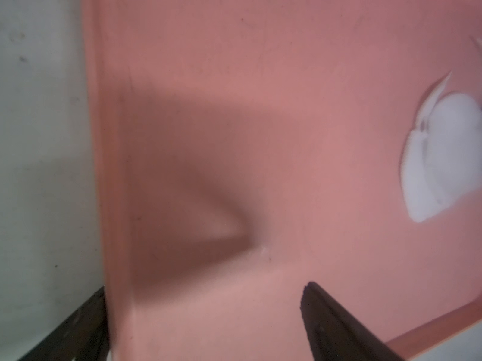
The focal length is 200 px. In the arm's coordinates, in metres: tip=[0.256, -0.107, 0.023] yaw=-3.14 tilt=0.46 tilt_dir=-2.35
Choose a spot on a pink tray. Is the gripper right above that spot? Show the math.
Pink tray: pixel (254, 103)
Going straight down, the gripper lands at: (202, 271)
Offset right in the picture ≈ 0.028 m
Offset up in the picture ≈ 0.084 m
Picture right, in the arm's axes = (cos(yaw), sin(yaw)) = (cos(-3.14), sin(-3.14)) = (-1.000, -0.002)
Picture up, in the arm's axes = (-sin(yaw), cos(yaw)) = (0.002, -1.000)
Move = offset right * picture right + offset up * picture up = 0.028 * (-1.000, -0.002) + 0.084 * (0.002, -1.000) = (-0.028, -0.084) m
Target = tip + move = (0.256, -0.107) + (-0.028, -0.084) = (0.228, -0.191) m
Distance to move = sqrt((-0.028)^2 + (-0.084)^2) = 0.089 m
Lined up (within 0.02 m)? 0.089 >= 0.02, so no
